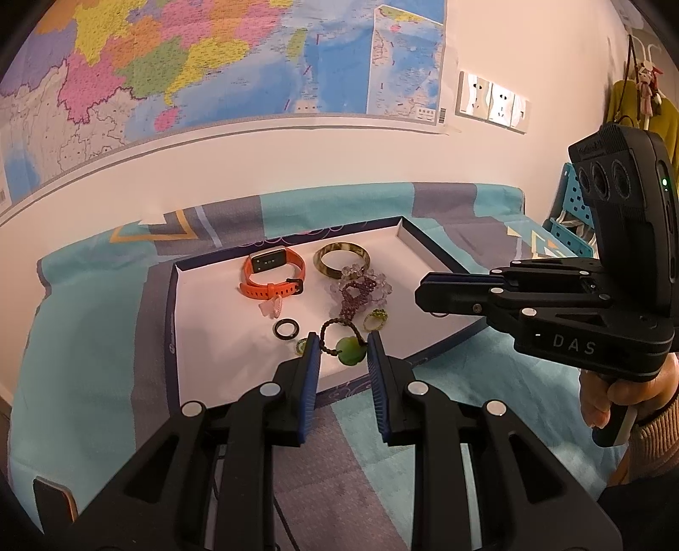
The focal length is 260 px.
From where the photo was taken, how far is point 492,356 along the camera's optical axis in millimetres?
212

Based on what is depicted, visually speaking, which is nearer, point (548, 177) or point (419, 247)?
point (419, 247)

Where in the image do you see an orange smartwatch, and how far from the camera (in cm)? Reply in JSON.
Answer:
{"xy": [271, 276], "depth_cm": 27.9}

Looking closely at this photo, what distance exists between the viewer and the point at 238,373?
0.188 meters

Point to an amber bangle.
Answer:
(341,256)

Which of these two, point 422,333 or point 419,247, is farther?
point 419,247

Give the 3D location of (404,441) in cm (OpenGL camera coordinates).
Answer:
(1.9, -5.1, -6.6)

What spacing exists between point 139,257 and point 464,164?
1.943 feet

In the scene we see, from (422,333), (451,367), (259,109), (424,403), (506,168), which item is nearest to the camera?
(424,403)

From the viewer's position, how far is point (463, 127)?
392mm

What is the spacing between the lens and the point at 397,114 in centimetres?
34.3

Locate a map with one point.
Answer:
(211, 63)

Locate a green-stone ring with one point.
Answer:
(376, 319)

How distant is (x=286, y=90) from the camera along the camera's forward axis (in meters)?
0.271

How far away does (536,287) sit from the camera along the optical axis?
0.130 m

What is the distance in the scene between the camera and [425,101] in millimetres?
339

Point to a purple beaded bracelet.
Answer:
(361, 290)

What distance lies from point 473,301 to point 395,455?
0.119m

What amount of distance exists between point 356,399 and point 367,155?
33.7 centimetres

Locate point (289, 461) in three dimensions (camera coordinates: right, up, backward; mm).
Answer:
(-36, -128, -141)

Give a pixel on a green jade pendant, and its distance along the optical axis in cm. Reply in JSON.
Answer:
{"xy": [349, 349], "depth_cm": 12.5}

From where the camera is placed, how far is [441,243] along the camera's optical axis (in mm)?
353

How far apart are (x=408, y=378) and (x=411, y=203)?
15.37 inches
